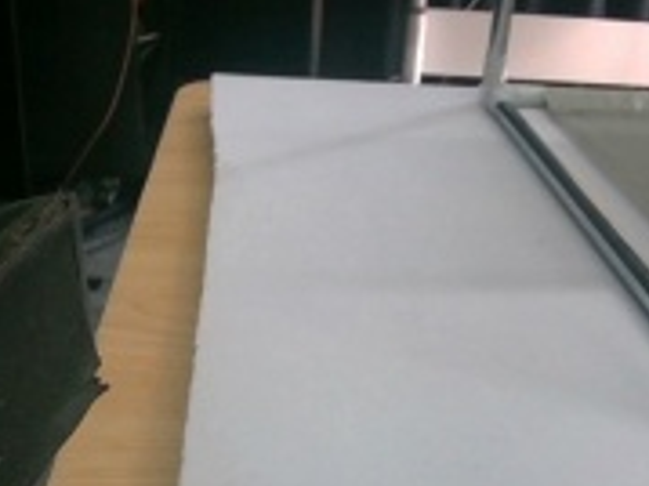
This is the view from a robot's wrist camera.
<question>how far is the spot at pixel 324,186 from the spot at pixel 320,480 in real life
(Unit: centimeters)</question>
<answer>14.9 cm.</answer>
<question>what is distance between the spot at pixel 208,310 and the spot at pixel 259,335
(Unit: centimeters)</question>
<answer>2.0 cm.</answer>
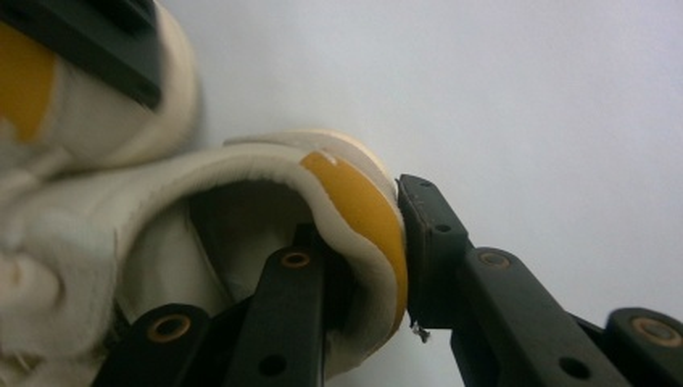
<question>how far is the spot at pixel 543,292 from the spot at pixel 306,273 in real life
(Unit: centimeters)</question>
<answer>4.3 cm.</answer>
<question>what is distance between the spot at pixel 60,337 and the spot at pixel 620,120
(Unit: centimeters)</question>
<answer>17.3 cm.</answer>
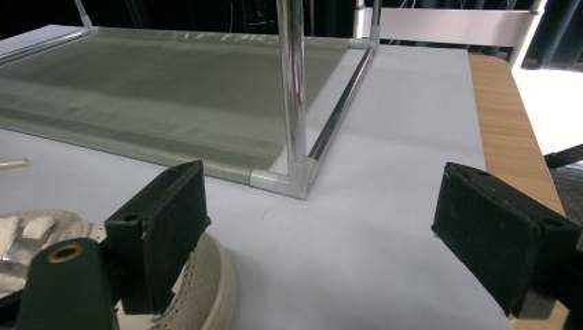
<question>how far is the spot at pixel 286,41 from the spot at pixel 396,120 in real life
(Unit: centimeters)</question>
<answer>14.0 cm.</answer>
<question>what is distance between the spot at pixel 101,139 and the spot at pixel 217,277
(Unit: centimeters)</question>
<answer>17.0 cm.</answer>
